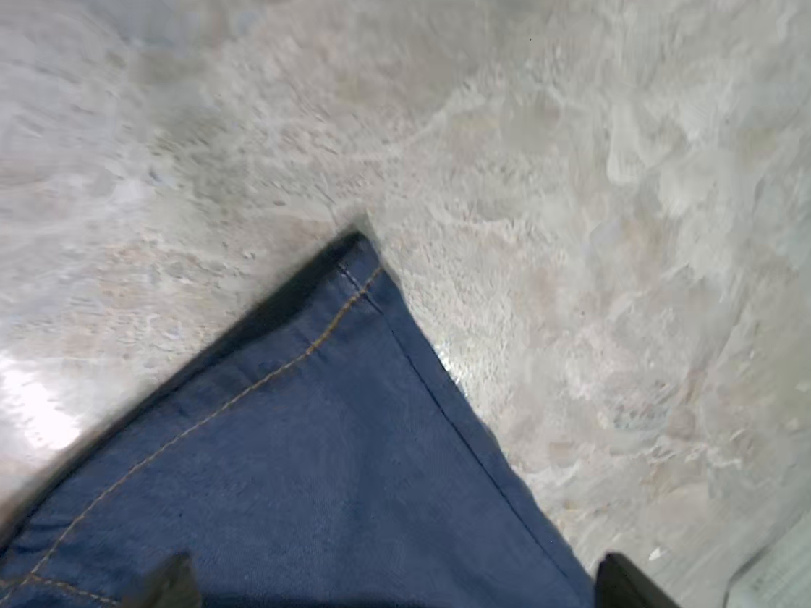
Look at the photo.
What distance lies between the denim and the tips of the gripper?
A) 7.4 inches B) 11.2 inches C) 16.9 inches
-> A) 7.4 inches
